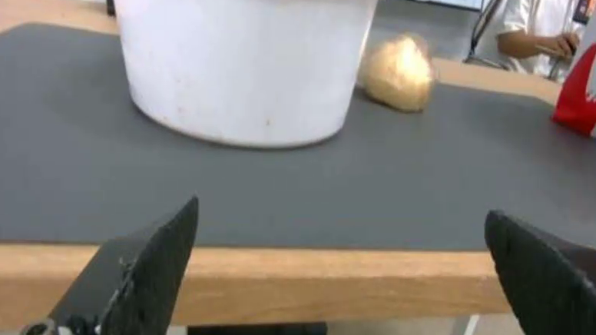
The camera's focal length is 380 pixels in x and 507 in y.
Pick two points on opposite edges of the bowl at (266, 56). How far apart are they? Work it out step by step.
Actual size ~ 18.6 cm
Edges: (118, 26), (357, 75)
Size in the image = sqrt((357 - 118)**2 + (75 - 26)**2) = 244 px
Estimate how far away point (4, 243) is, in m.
0.175
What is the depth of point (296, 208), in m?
0.237
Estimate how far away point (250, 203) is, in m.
0.233
